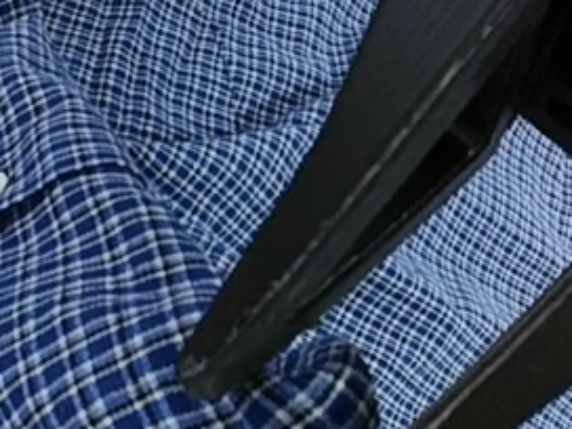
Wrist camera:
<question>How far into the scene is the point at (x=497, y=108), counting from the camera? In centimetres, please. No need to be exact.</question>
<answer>Approx. 11 centimetres</answer>
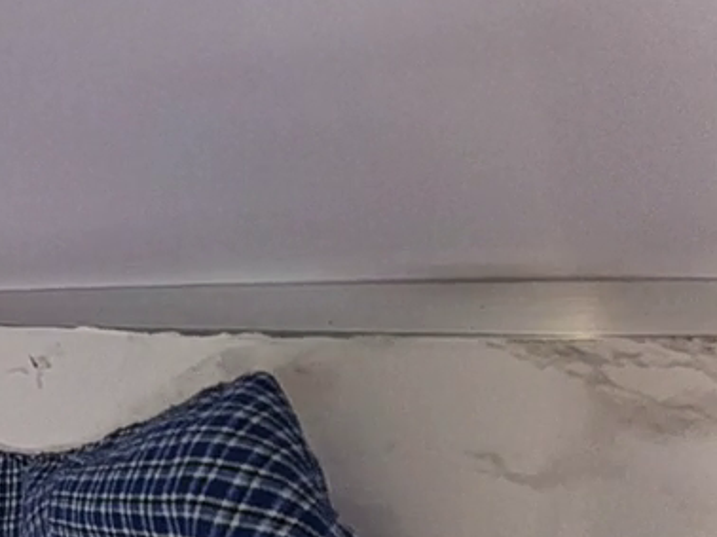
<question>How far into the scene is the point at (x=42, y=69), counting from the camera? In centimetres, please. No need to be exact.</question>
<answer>Approx. 17 centimetres</answer>
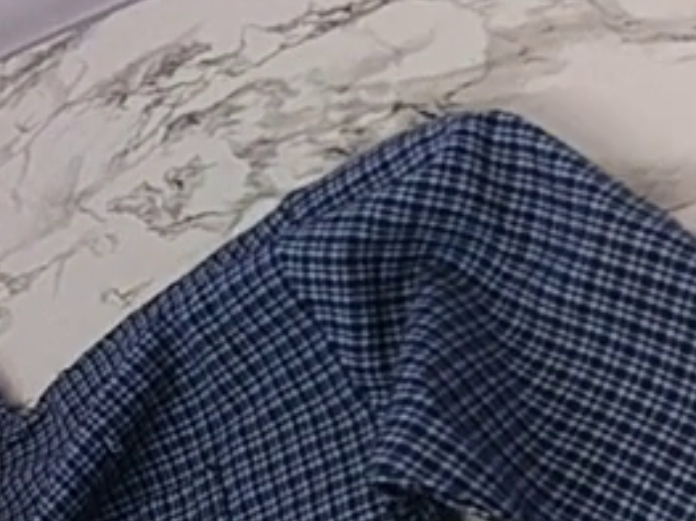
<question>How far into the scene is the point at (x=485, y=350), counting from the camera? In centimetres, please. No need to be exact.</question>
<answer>Approx. 28 centimetres</answer>
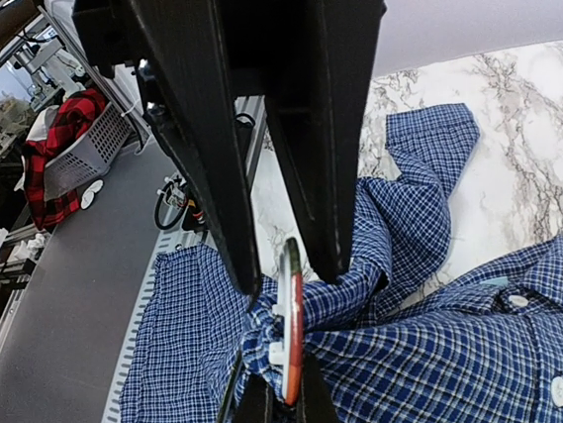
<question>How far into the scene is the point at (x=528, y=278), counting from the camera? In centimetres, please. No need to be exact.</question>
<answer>Approx. 16 centimetres</answer>
